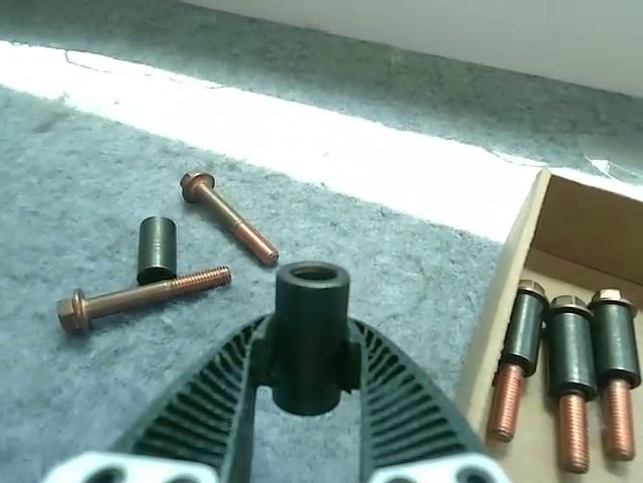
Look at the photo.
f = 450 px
1. Estimate depth: the surface at (297, 448). Use meters. Number only.
0.178
2. Estimate how far from the lens the surface at (349, 24) is. Use meters. Number only.
0.422
3. is the surface at (501, 311) more distant from the lens than the surface at (571, 189)
no
4. i need the depth for the surface at (50, 269)
Use meters. Number only.
0.229
5. Please compute the straight-line distance between the surface at (571, 189) and the surface at (349, 24). Use meters. Number only.
0.285
6. Estimate depth: the surface at (267, 40). Use meters. Number only.
0.414
7. the depth at the surface at (407, 439) in meters? Number only.
0.082
8. need distance the surface at (297, 448) to the surface at (50, 269)
Use meters. Number only.
0.153
